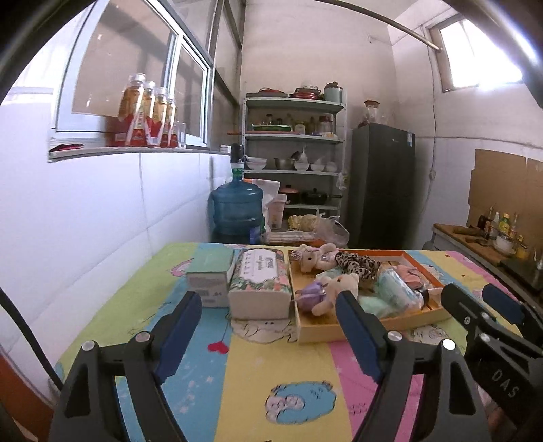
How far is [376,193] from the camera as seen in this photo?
176.4 centimetres

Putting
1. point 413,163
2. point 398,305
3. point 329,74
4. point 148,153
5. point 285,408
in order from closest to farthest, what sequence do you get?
1. point 285,408
2. point 398,305
3. point 148,153
4. point 413,163
5. point 329,74

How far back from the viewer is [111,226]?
32.0cm

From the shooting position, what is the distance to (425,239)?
1.705 meters

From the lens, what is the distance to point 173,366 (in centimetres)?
7.0

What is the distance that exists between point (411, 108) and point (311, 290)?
8.484 feet

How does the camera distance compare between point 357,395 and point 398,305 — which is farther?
point 398,305

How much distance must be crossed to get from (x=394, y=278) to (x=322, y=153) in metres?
2.088

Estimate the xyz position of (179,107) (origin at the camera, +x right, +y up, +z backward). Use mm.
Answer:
(-408, 590, -753)

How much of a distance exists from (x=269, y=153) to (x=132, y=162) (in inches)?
74.96

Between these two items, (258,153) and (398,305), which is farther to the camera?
(258,153)

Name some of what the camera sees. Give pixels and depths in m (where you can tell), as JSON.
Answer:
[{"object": "floral tissue pack", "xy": [259, 282], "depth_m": 0.281}, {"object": "orange-rimmed tray", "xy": [322, 333], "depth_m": 0.235}, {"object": "blue water jug", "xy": [235, 212]}, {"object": "small white-green box", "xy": [208, 280], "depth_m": 0.290}, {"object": "dark fridge", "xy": [381, 185], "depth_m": 1.731}, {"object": "pale blue pack", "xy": [395, 287], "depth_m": 0.256}]

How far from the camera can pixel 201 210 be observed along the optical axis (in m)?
0.888

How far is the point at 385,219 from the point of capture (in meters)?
1.844

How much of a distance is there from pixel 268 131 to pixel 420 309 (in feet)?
6.296

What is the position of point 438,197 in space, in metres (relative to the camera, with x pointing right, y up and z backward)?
(1.618, 0.381, -1.475)

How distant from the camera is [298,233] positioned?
112.4cm

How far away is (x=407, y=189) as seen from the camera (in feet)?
5.621
